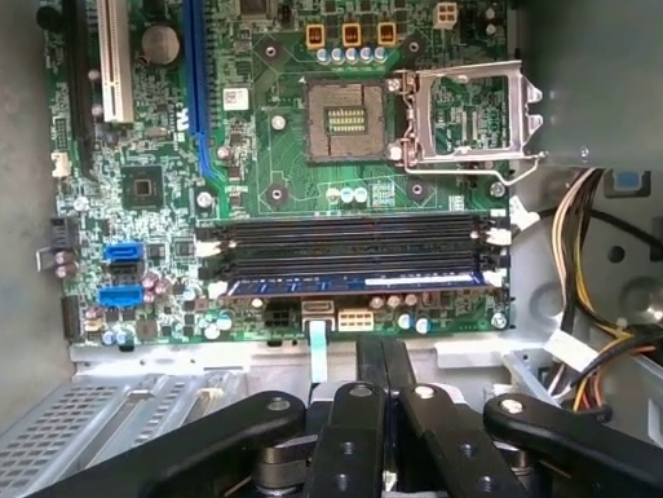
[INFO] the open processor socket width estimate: 40 mm.
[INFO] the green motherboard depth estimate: 274 mm.
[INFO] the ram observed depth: 257 mm.
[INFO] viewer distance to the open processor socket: 271 mm.
